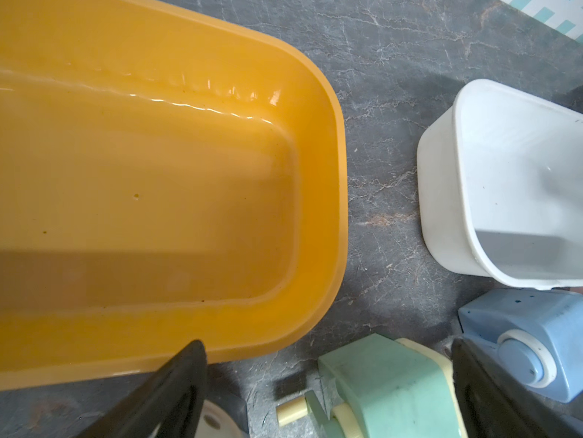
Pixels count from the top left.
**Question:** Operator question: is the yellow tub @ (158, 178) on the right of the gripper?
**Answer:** Nope

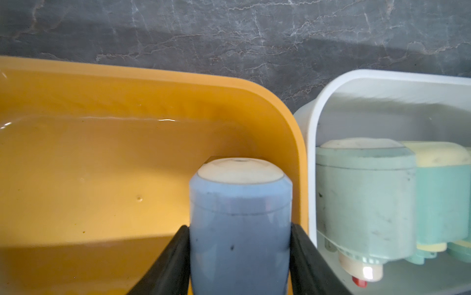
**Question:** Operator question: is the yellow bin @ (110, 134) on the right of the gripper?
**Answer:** Nope

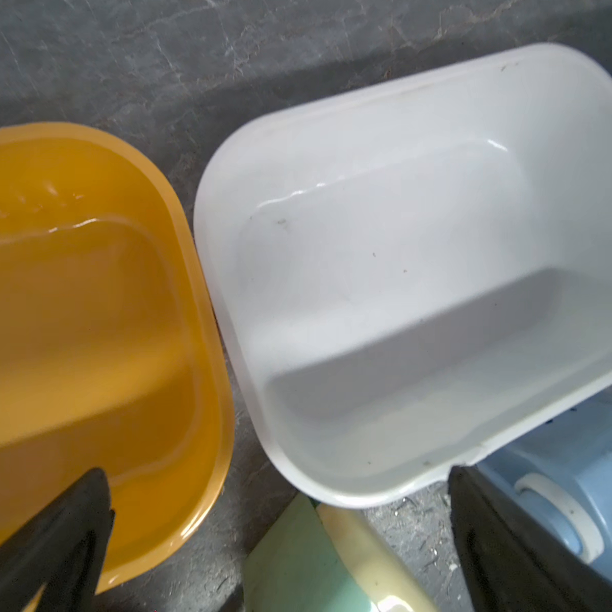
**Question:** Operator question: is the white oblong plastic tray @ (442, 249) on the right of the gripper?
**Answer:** Yep

